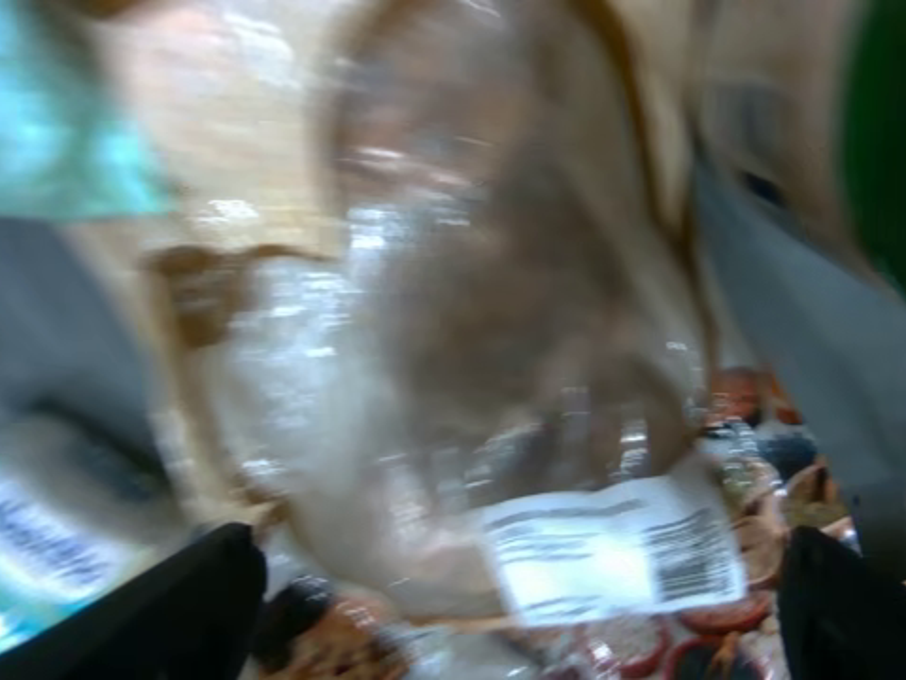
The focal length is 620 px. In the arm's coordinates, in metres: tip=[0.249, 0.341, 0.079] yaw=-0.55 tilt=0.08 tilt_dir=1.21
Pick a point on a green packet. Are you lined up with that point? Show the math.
Green packet: pixel (50, 522)
Going straight down, the gripper lands at: (500, 447)
Error right in the image ≈ -0.105 m
Error up in the image ≈ -0.026 m
Image right, in the arm's axes = (cos(yaw), sin(yaw)) = (cos(-0.55), sin(-0.55)) = (0.853, -0.523)
Image up, in the arm's axes = (-sin(yaw), cos(yaw)) = (0.523, 0.853)
Move = error right × image right + error up × image up = -0.105 × (0.853, -0.523) + (-0.026) × (0.523, 0.853) = (-0.103, 0.033) m
Goal = tip + move = (0.249, 0.341) + (-0.103, 0.033) = (0.146, 0.374) m
Length of the move = √((-0.103)² + 0.033²) = 0.108 m
Lined up (within 0.02 m)? 0.108 ≥ 0.02, so no
